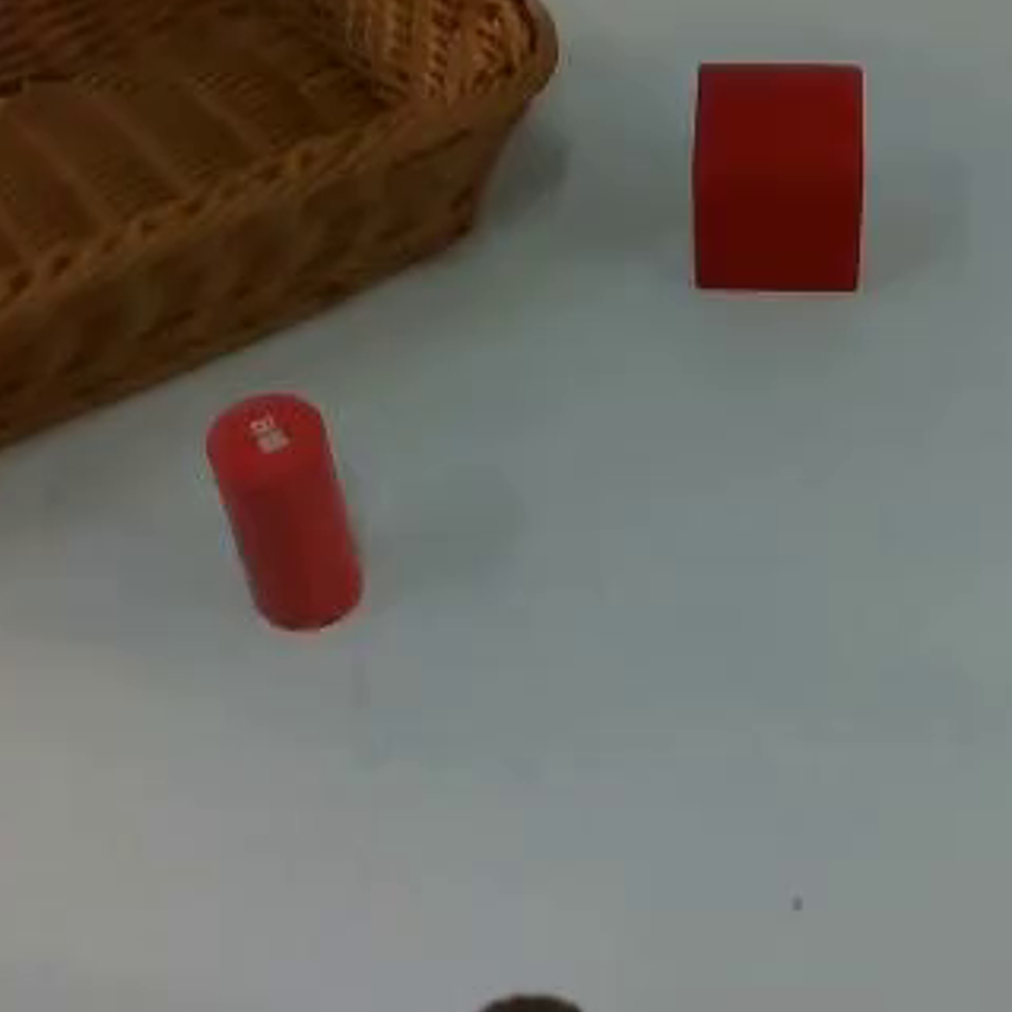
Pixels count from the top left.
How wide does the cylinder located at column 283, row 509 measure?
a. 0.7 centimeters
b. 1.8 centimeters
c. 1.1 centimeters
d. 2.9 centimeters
d

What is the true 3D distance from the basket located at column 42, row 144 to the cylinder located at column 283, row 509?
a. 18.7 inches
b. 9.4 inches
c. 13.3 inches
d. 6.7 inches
b

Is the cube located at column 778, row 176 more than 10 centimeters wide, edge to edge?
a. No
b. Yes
a

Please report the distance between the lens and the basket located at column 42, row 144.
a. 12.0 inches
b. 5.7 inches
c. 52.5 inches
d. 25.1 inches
d

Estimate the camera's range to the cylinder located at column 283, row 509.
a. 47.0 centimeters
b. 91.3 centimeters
a

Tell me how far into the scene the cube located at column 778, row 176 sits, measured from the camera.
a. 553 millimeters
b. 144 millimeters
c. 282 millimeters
a

